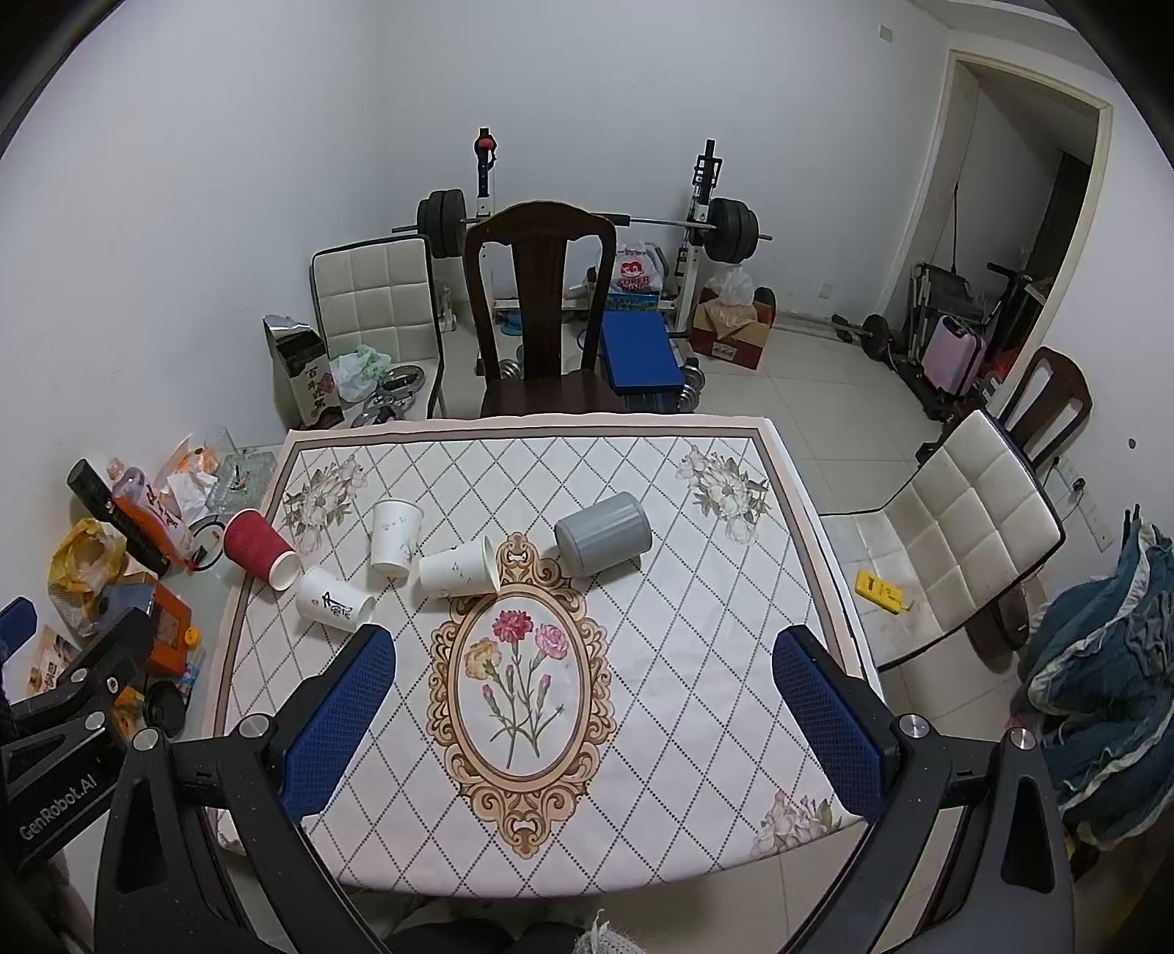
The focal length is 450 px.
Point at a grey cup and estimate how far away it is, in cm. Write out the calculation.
Pixel: (604, 533)
Opposite edges: (590, 506), (615, 565)
Size in pixels = √((615 − 590)² + (565 − 506)²) = 64 px
Physical size ≈ 7.9 cm
Distance from the camera = focal length × physical size ÷ size in pixels = 450 × 7.9 ÷ 64 = 55.5 cm
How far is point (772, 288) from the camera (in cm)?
237.0
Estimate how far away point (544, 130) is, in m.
1.594
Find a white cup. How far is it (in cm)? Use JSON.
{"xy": [395, 542], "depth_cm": 53.8}
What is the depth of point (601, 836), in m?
0.382
